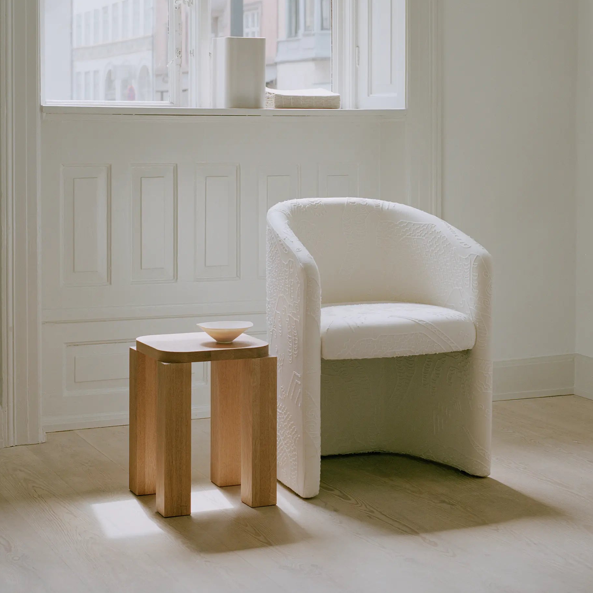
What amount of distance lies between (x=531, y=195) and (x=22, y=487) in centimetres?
214

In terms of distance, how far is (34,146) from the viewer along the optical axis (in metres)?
2.86

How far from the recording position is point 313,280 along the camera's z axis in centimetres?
229

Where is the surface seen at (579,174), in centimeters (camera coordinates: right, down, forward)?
(110, -47, 358)

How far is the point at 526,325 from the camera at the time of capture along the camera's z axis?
141 inches

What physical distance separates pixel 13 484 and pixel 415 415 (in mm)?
1166

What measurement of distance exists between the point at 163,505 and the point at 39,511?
12.8 inches

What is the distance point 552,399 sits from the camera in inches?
140

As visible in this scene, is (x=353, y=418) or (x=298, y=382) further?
(x=353, y=418)

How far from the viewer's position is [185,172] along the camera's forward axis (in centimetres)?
320

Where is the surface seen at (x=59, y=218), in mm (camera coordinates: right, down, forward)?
(-782, -257, 3057)

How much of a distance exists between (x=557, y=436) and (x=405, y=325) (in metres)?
0.92

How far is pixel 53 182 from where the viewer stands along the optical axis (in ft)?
9.97

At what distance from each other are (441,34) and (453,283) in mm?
1183

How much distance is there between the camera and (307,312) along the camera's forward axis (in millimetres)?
2289

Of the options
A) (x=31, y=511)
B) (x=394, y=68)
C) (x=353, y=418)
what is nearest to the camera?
(x=31, y=511)

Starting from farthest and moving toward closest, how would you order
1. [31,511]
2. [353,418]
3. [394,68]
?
[394,68] > [353,418] > [31,511]

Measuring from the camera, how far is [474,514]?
2.28 meters

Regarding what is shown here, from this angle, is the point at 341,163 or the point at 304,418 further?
the point at 341,163

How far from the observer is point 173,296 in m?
3.22

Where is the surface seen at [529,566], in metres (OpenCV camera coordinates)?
(0.50, 0.57, 1.96)

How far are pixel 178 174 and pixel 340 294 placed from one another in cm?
80

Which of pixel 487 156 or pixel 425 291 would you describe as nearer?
pixel 425 291
